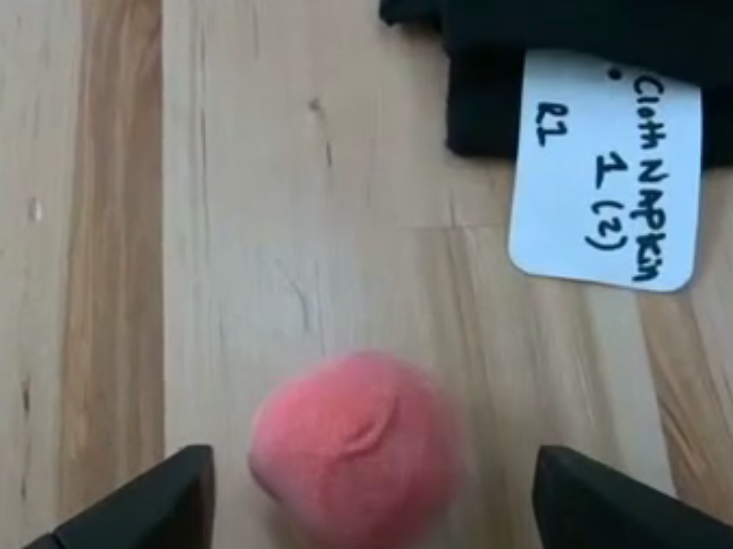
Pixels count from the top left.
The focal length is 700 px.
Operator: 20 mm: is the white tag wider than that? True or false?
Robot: true
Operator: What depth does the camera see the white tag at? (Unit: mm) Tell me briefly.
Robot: 134 mm.
